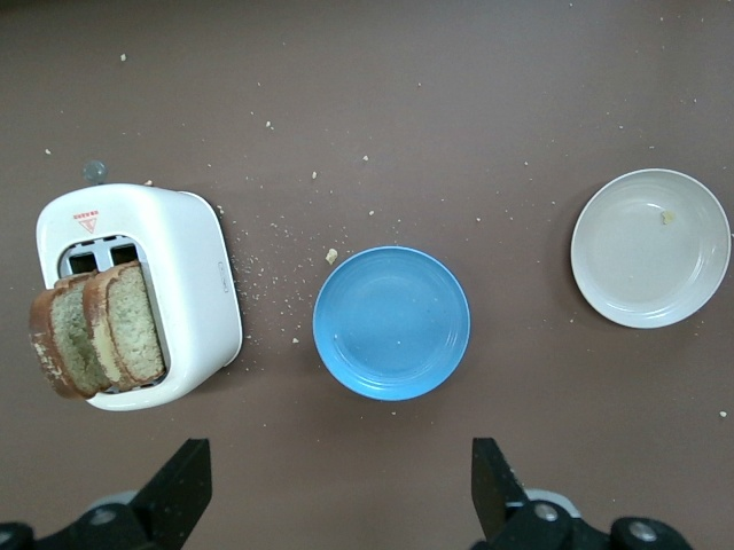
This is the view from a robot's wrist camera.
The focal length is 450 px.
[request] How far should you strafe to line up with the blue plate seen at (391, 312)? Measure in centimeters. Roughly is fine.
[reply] 4 centimeters to the right
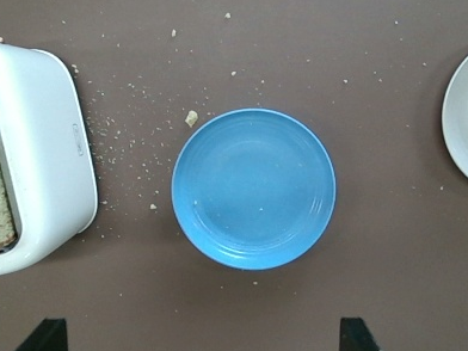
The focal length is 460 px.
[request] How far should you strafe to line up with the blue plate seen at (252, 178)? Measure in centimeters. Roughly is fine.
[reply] 3 centimeters to the right
